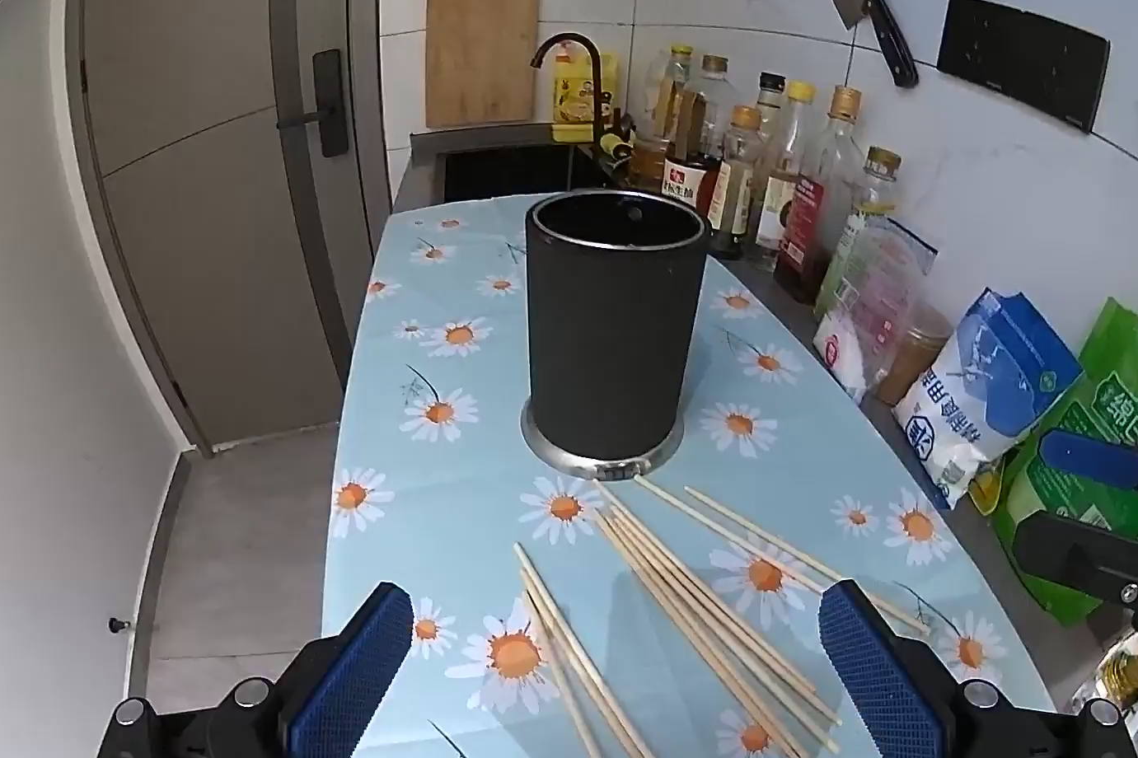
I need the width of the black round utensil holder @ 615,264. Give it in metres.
around 0.096 metres
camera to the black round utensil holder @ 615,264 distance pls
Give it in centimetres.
around 24.2 centimetres
